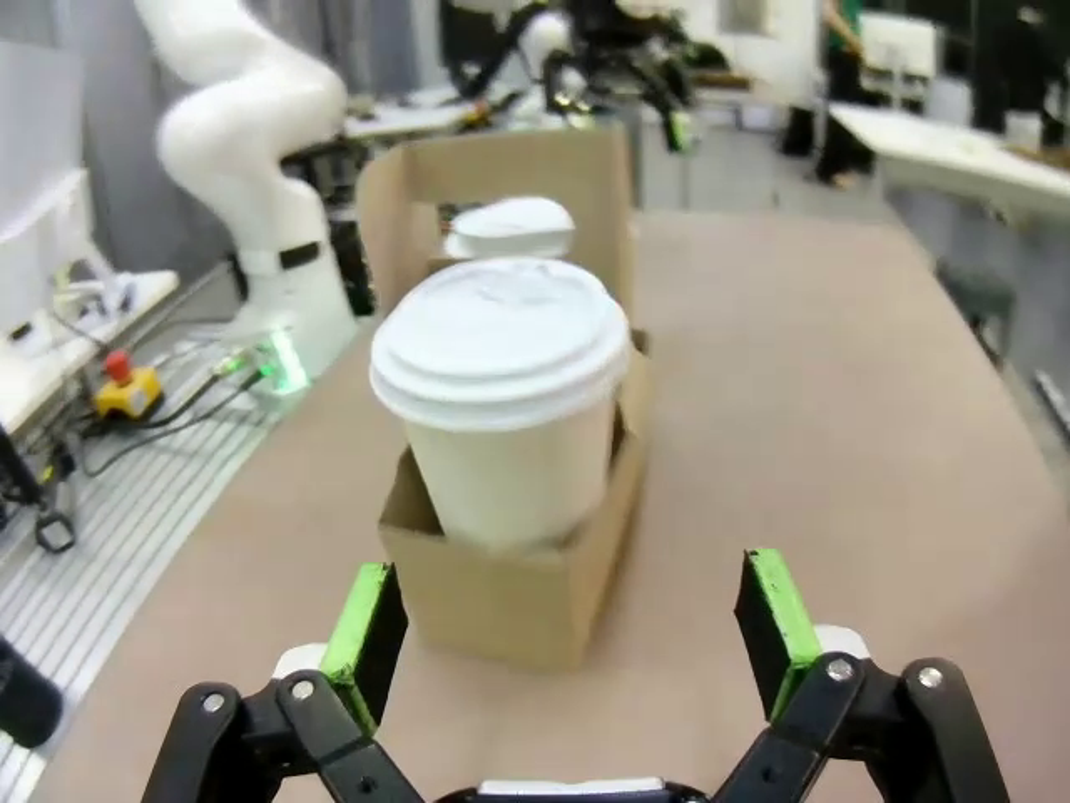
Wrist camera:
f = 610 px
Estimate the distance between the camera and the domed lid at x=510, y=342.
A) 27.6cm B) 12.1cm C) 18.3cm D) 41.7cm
C
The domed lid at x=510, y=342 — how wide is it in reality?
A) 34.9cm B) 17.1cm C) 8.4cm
C
